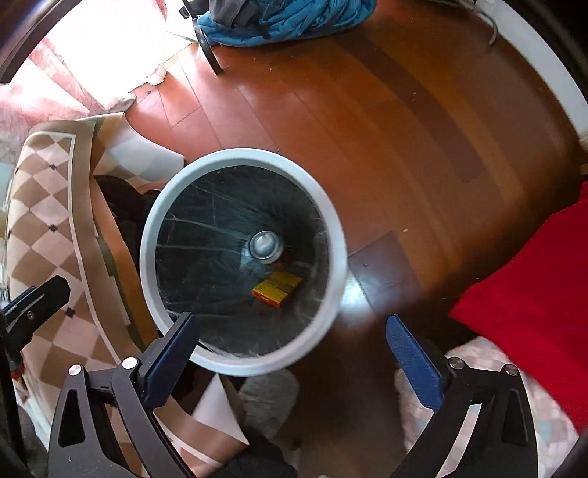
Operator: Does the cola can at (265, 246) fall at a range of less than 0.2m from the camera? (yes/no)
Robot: no
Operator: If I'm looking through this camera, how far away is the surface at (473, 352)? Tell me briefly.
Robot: 0.209m, roughly.
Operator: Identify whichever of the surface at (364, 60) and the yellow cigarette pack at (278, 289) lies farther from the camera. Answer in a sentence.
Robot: The surface at (364, 60) is the more distant one.
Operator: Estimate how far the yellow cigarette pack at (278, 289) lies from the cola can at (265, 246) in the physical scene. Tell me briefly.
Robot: Estimated: 0.100m.
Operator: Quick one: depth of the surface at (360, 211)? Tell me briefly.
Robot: Somewhere near 0.474m.
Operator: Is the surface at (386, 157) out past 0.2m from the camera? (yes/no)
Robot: yes
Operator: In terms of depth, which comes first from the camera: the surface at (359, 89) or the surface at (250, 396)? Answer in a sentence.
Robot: Pretty sure it's the surface at (250, 396).
